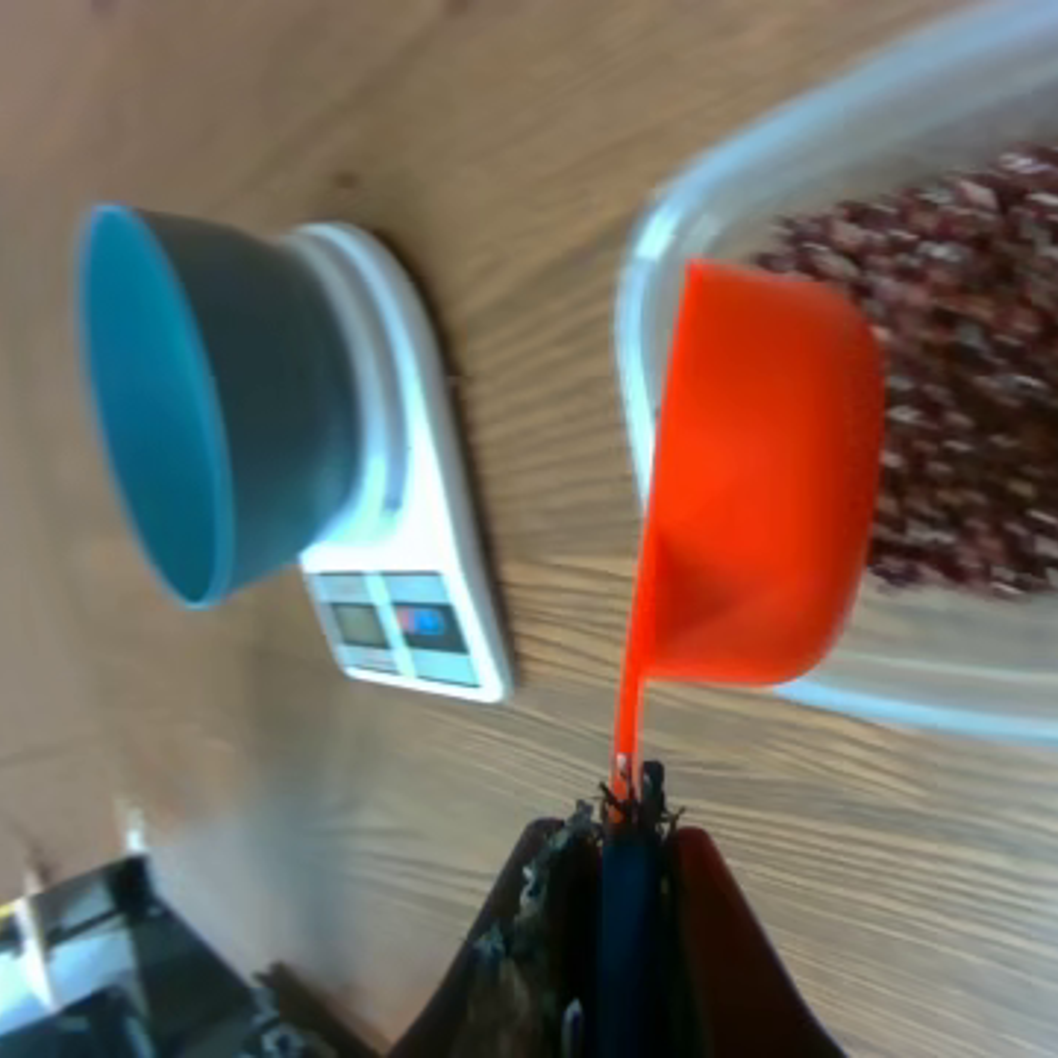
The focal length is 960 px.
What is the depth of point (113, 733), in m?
1.084
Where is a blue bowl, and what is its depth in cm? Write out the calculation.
Position in the image: (221, 383)
Endpoints: (188, 219), (259, 576)
Size in pixels = √((259 − 188)² + (576 − 219)²) = 364 px
True size ≈ 13.8 cm
Depth = focal length × true size / size in pixels = 960 × 13.8 / 364 = 36.4 cm
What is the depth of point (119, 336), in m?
0.443
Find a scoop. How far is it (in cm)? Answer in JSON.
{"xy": [768, 430], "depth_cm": 12.3}
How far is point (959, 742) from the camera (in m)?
0.260
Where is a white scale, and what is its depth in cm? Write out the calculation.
Position in the image: (398, 577)
Endpoints: (317, 224), (422, 688)
Size in pixels = √((422 − 317)² + (688 − 224)²) = 476 px
True size ≈ 21.6 cm
Depth = focal length × true size / size in pixels = 960 × 21.6 / 476 = 43.6 cm
